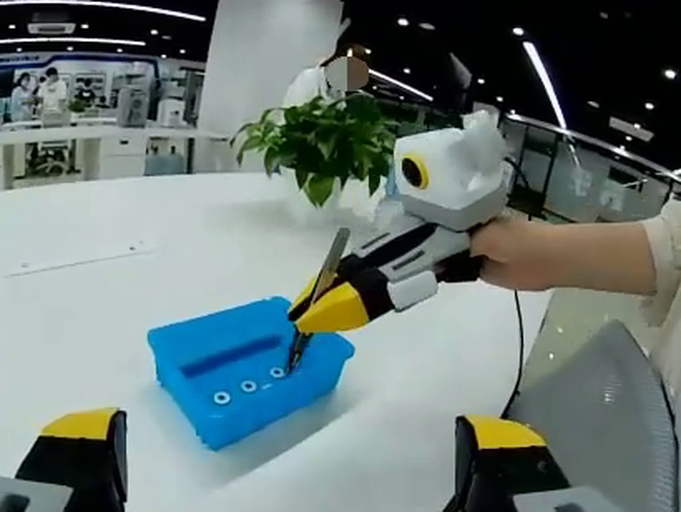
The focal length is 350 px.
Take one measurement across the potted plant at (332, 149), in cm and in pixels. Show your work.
True size ~ 31.5 cm
Endpoints: (265, 166), (392, 134)
Size in pixels = sqrt((392 - 265)**2 + (166 - 134)**2) = 131 px
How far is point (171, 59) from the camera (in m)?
4.639
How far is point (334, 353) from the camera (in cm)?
34.3
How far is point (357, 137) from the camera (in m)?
0.741
